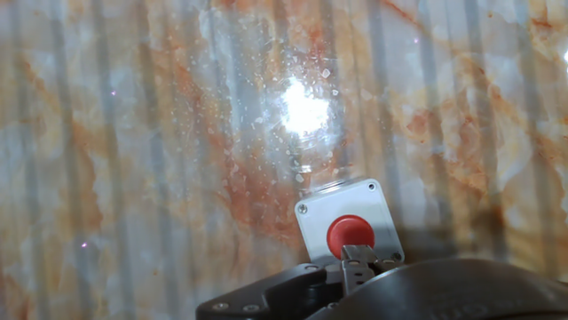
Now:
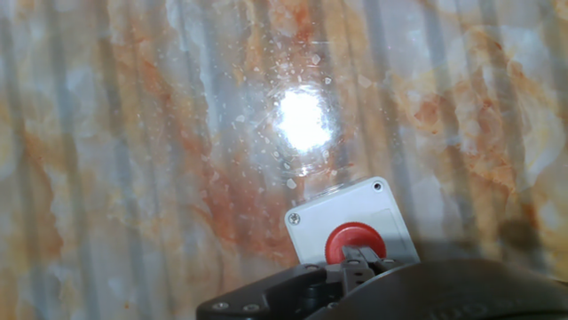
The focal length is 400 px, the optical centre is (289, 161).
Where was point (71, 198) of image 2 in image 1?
[111, 180]
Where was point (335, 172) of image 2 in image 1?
[336, 170]
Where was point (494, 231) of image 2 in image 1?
[467, 227]
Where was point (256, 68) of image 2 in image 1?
[274, 78]
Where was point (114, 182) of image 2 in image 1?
[148, 168]
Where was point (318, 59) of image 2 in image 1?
[328, 73]
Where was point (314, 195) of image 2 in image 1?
[318, 188]
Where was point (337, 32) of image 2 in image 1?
[346, 51]
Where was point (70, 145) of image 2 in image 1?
[112, 134]
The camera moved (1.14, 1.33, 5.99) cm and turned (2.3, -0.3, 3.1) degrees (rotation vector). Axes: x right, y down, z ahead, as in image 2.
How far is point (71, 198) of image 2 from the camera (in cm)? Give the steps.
In image 1: (111, 180)
Lens distortion: small
Corrected for the turn = (111, 180) rotated by (-2.3, 0.3, -3.1) degrees = (115, 206)
Parallax in x = 115 - 71 = 44 px
Pixels from centre = 115 - 289 = -174 px
Depth = (focal length * move right - pixels from centre * move ahead) / parallax = (400 * 1.14 - (-174) * 5.99) / 44 = (456 - (-1042.26)) / 44 = 1498.26 / 44 = 34.1 cm
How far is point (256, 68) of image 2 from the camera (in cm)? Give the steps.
In image 1: (274, 78)
Lens distortion: small
Corrected for the turn = (274, 78) rotated by (-2.3, 0.3, -3.1) degrees = (272, 95)
Parallax in y = 95 - 68 = 27 px
Pixels from centre = 95 - 161 = -66 px
Depth = (focal length * move down - pixels from centre * move ahead) / parallax = (400 * 1.33 - (-66) * 5.99) / 27 = (532 - (-395.34)) / 27 = 927.34 / 27 = 34.3 cm
